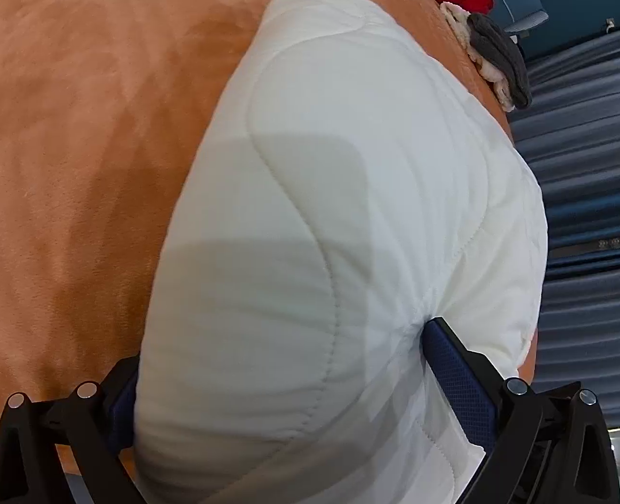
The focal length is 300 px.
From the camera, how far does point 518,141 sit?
139.1 cm

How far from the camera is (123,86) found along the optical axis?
0.10 meters

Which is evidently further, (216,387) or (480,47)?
(480,47)

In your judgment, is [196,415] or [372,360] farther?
[372,360]

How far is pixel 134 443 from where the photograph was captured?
0.07m

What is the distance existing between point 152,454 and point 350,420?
63 millimetres

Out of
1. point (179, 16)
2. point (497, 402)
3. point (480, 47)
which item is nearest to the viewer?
point (497, 402)

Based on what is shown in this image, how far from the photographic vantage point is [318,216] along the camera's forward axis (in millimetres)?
81

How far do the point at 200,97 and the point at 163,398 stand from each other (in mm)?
133

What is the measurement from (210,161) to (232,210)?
1.9 centimetres

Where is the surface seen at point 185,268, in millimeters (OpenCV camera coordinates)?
(-33, 5, 74)

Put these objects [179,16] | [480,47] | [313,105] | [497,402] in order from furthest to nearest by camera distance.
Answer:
[480,47]
[179,16]
[313,105]
[497,402]

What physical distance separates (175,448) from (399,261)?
0.296 ft

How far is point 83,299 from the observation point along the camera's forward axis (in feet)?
0.28

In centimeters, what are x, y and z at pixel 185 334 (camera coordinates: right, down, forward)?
(-3.2, 2.1, 7.0)

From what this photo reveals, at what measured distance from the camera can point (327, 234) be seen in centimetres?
8.2

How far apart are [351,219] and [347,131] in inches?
1.14

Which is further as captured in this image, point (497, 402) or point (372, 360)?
point (372, 360)

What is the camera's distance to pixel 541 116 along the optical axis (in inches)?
50.39

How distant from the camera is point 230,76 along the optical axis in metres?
0.14

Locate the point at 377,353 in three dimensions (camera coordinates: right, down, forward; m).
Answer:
(0.022, 0.032, 0.089)

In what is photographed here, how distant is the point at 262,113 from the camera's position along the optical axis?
0.08 metres

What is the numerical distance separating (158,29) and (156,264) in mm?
128
